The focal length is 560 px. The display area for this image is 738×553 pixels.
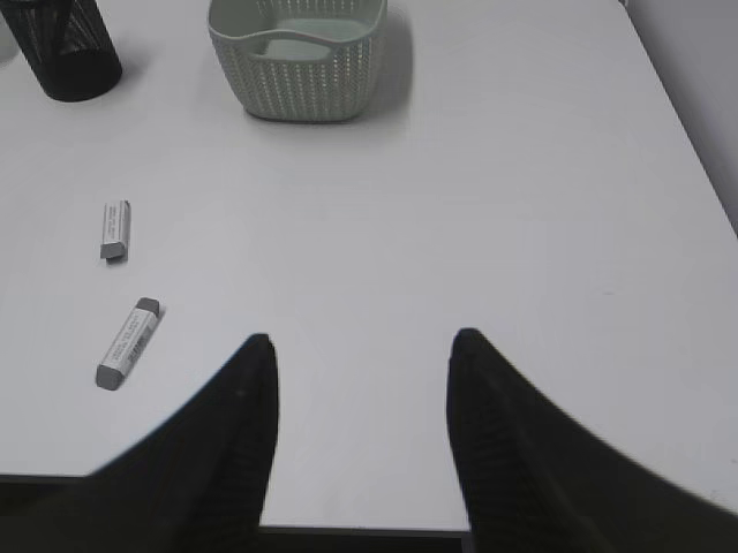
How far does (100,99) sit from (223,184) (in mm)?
179

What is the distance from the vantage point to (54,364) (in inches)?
15.09

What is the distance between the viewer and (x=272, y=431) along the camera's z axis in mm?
111

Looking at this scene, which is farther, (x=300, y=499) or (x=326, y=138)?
(x=326, y=138)

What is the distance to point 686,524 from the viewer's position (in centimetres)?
5.8

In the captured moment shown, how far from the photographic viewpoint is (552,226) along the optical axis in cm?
45.2

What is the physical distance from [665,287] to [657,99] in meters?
0.23

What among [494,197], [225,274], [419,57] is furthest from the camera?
[419,57]

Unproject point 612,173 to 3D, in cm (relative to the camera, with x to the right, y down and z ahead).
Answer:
(20.6, -7.0, 48.7)

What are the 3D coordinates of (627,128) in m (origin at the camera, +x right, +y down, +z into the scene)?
(0.235, -0.116, 0.522)

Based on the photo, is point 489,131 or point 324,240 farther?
point 489,131

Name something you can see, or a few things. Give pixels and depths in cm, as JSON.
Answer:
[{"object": "basket", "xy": [301, 81], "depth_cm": 48.4}]

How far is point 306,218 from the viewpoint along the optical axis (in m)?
0.46

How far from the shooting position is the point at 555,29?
624 mm

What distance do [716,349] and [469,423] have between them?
1.166ft

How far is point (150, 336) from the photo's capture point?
0.40m

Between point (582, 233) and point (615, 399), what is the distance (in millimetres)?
138

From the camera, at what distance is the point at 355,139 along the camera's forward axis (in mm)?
519
